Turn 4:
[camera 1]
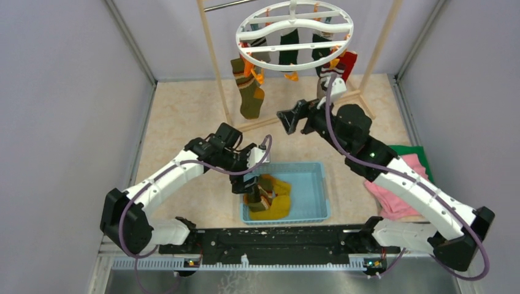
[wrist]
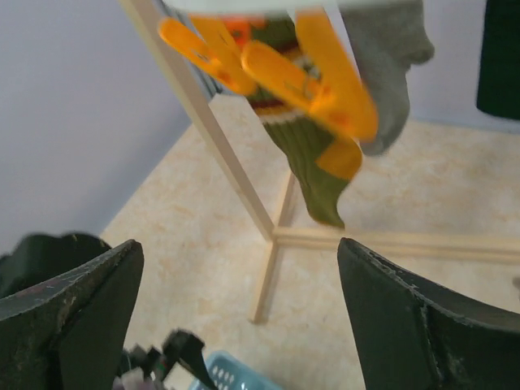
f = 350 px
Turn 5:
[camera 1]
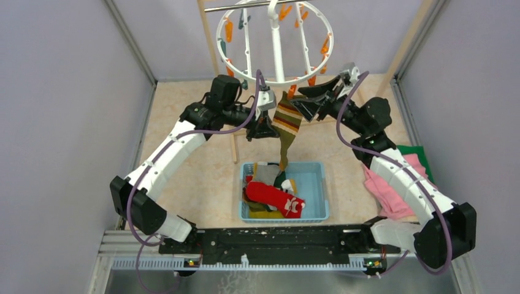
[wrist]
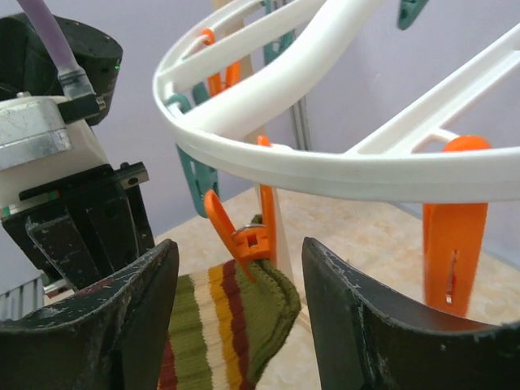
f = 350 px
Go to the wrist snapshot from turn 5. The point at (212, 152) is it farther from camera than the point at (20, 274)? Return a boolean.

False

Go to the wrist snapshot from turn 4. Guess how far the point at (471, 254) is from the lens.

The depth is 46.6 centimetres.

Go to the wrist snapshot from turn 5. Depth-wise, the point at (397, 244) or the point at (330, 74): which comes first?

The point at (397, 244) is in front.

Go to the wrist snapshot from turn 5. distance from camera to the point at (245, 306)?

Close to 17.2 centimetres.

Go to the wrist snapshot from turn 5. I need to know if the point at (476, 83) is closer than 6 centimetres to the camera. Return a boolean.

False

